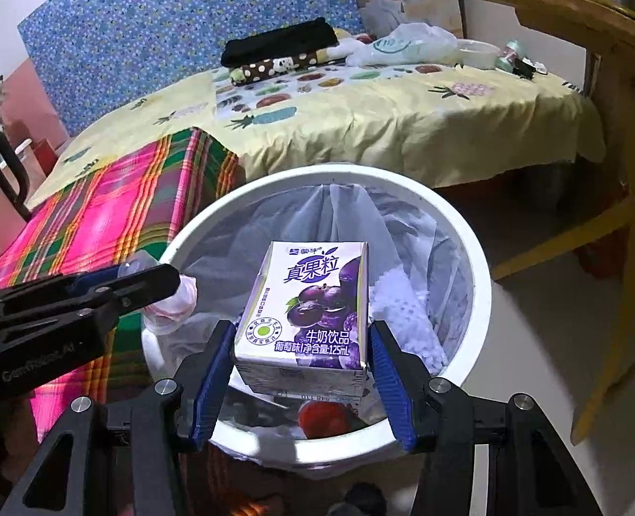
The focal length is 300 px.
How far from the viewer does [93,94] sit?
1011 mm

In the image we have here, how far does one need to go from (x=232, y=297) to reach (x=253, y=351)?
184mm

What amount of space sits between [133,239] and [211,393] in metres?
0.245

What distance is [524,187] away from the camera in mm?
866

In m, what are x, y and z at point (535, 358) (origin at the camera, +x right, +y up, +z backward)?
(0.534, -0.243, -0.556)

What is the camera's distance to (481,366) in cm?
58.4

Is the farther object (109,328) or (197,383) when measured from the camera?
(109,328)

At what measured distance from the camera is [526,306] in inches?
25.56

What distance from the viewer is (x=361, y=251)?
5.53 inches

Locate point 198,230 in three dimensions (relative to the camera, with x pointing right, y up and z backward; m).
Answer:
(-0.102, 0.023, -0.244)

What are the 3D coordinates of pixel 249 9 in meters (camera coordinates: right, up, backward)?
(-0.281, 1.107, -0.971)

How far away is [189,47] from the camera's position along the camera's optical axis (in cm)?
102.9

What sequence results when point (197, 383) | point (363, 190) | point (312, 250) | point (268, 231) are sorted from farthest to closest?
point (268, 231)
point (363, 190)
point (312, 250)
point (197, 383)

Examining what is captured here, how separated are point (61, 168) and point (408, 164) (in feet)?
3.968

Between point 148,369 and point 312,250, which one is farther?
point 148,369

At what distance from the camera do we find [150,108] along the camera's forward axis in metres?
0.969

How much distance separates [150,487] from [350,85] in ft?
2.710

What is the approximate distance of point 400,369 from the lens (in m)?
0.087

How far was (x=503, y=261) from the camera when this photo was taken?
68.1 centimetres

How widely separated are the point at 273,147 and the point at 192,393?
1.681ft

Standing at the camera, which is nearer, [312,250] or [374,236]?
[312,250]

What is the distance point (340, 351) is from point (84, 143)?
142.2 centimetres

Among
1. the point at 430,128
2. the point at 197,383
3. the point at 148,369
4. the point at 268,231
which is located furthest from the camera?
the point at 430,128
